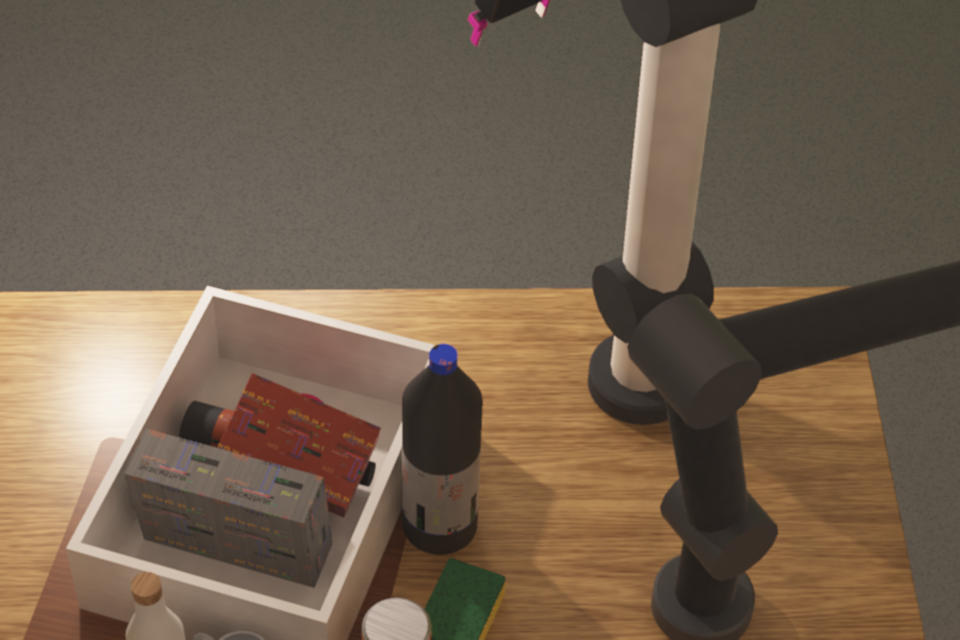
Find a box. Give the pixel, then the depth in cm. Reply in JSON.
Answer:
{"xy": [230, 507], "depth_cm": 222.8}

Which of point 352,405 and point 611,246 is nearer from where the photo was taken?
point 352,405

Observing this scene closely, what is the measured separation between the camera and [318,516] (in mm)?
2259

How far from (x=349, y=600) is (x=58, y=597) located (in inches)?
13.41

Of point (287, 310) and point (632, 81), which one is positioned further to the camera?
point (632, 81)

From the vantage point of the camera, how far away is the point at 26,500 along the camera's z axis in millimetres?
2404

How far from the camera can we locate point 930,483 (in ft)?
10.561

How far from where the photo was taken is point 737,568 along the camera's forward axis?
2.191 m

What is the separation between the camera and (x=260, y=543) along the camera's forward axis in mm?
2278

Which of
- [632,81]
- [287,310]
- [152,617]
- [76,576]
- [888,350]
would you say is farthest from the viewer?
[632,81]

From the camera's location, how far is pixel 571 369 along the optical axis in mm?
2555

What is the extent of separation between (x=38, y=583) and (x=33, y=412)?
24.9 centimetres

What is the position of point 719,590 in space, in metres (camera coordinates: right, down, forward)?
(0.263, 0.297, 2.244)

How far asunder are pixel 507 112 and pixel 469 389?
1613 millimetres

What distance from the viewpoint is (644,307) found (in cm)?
234.6

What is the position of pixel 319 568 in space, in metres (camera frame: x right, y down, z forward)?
(-0.183, 0.283, 2.327)

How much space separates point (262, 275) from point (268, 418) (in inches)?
45.87

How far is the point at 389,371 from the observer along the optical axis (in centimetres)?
246.1
